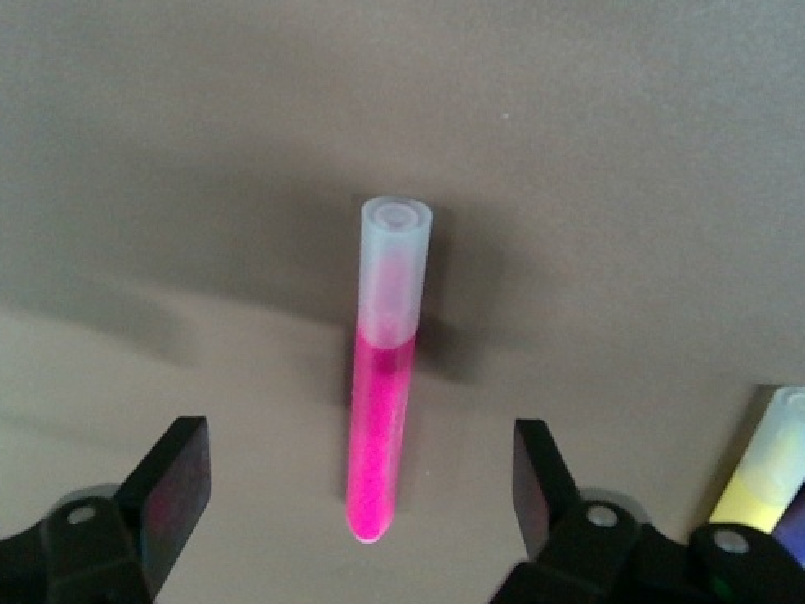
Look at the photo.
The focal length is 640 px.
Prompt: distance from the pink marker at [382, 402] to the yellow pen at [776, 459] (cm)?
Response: They're about 11cm apart.

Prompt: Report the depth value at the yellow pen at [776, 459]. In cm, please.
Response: The depth is 17cm.

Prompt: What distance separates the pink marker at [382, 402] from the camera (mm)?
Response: Approximately 170mm.

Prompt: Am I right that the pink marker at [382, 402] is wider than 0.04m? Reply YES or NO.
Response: NO

